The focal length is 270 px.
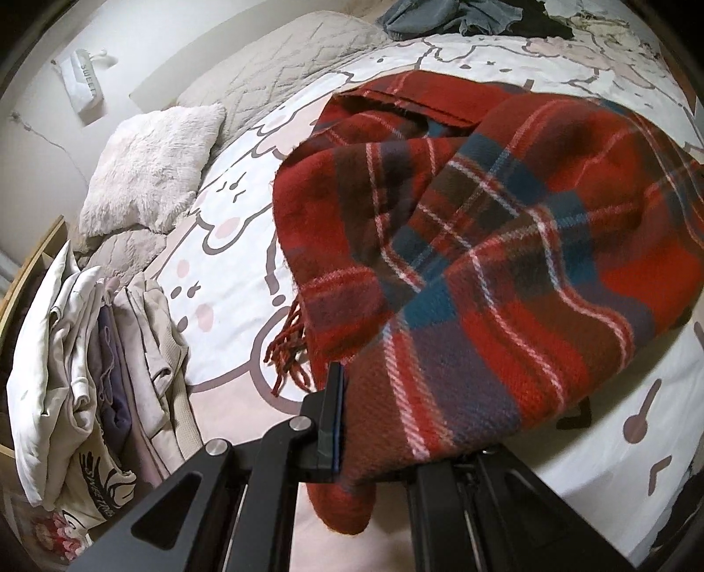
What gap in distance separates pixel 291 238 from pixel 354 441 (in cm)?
14.3

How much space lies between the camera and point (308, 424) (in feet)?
0.24

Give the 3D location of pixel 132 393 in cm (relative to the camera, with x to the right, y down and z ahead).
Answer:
(-21.8, 9.2, 19.7)

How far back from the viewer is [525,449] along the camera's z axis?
10.6 centimetres

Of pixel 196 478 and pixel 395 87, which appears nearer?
pixel 196 478

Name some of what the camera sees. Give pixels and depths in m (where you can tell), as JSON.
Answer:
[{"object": "red plaid scarf", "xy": [484, 246]}, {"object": "cartoon-print bed cover", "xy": [229, 273], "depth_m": 0.300}, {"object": "quilted grey cover", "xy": [281, 61]}, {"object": "fluffy white pillow", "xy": [149, 172], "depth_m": 0.419}]

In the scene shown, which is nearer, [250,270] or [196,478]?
[196,478]

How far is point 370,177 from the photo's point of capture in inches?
7.13

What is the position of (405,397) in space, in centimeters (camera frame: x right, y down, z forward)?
(1.6, 2.7, 7.2)

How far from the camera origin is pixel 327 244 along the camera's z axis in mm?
181

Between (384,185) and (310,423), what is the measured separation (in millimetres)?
166

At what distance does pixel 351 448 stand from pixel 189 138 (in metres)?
0.70

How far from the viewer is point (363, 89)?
0.723ft

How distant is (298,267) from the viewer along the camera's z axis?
0.558ft

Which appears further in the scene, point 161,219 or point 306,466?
point 161,219

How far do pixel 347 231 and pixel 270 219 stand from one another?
16.4cm

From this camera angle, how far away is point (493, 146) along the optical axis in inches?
5.33

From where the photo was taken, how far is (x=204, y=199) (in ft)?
1.51
